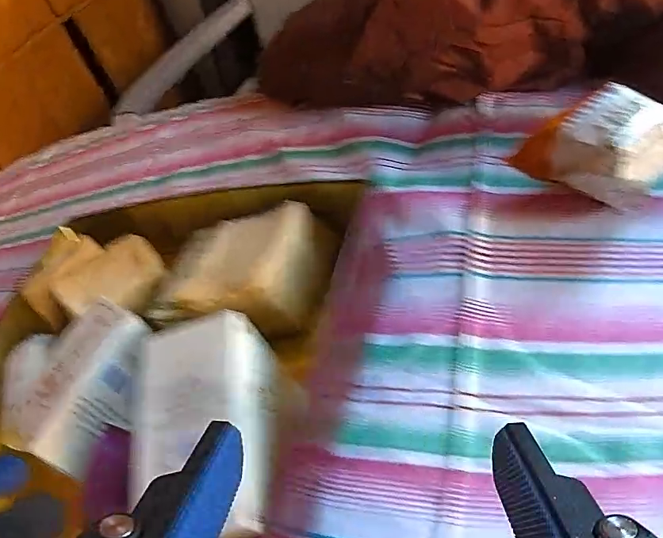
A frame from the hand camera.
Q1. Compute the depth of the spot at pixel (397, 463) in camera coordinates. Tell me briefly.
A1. The depth of the spot at pixel (397, 463) is 199 millimeters.

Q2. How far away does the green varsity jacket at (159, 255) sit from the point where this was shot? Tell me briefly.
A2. This photo doesn't show any green varsity jacket.

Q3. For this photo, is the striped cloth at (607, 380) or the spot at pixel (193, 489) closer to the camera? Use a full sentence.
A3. Of the striped cloth at (607, 380) and the spot at pixel (193, 489), the shallower in depth is the spot at pixel (193, 489).

